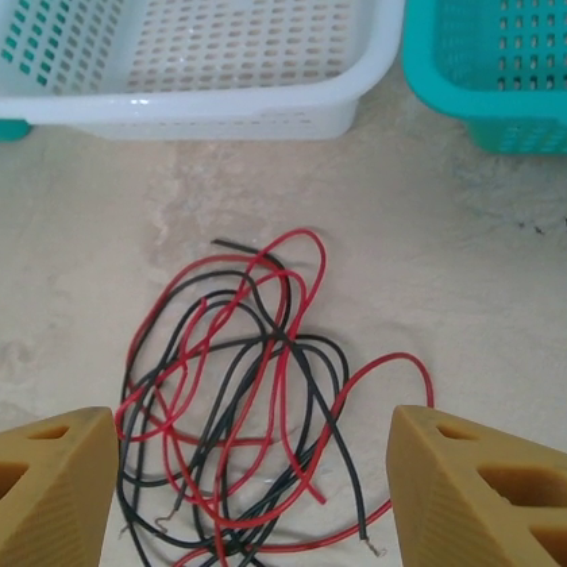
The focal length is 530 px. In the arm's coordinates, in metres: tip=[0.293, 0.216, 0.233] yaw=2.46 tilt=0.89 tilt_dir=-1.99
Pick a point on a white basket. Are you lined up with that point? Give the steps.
White basket: pixel (208, 27)
Going straight down, the gripper lands at: (377, 447)
Error right in the image ≈ -0.101 m
Error up in the image ≈ 0.303 m
Image right, in the arm's axes = (cos(yaw), sin(yaw)) = (cos(2.46), sin(2.46)) = (-0.777, 0.630)
Image up, in the arm's axes = (-sin(yaw), cos(yaw)) = (-0.630, -0.777)
Move = error right × image right + error up × image up = -0.101 × (-0.777, 0.630) + 0.303 × (-0.630, -0.777) = (-0.112, -0.299) m
New position = tip + move = (0.293, 0.216) + (-0.112, -0.299) = (0.181, -0.083) m
Length of the move = √((-0.112)² + (-0.299)²) = 0.319 m
Lined up (within 0.02 m)? 0.319 ≥ 0.02, so no
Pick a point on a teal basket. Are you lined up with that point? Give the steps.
Teal basket: pixel (544, 23)
Going straight down, the gripper lands at: (377, 447)
Error right in the image ≈ 0.125 m
Error up in the image ≈ 0.248 m
Image right, in the arm's axes = (cos(yaw), sin(yaw)) = (cos(2.46), sin(2.46)) = (-0.777, 0.630)
Image up, in the arm's axes = (-sin(yaw), cos(yaw)) = (-0.630, -0.777)
Move = error right × image right + error up × image up = 0.125 × (-0.777, 0.630) + 0.248 × (-0.630, -0.777) = (-0.253, -0.114) m
New position = tip + move = (0.293, 0.216) + (-0.253, -0.114) = (0.040, 0.102) m
Length of the move = √((-0.253)² + (-0.114)²) = 0.277 m
Lined up (within 0.02 m)? 0.277 ≥ 0.02, so no
